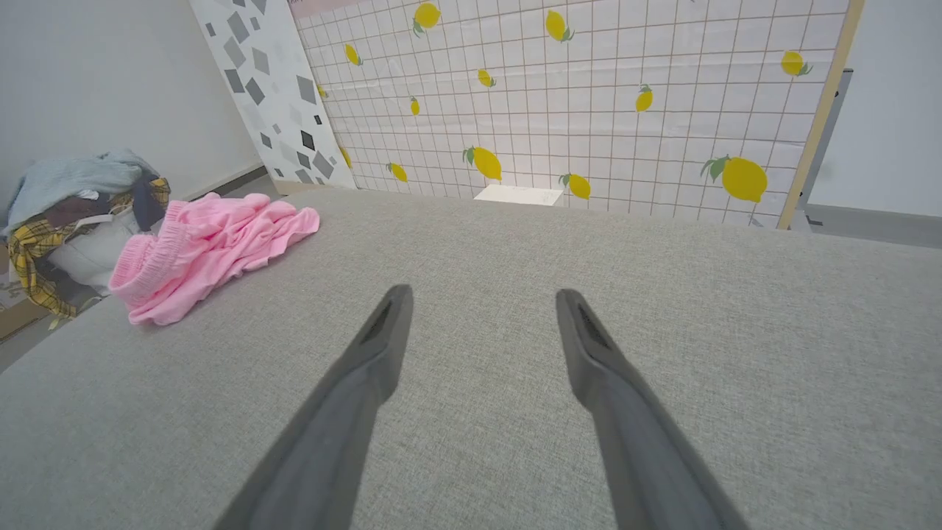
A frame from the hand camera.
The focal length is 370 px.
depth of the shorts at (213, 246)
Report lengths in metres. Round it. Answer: 0.37 m
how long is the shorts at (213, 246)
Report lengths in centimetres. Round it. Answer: 17 cm
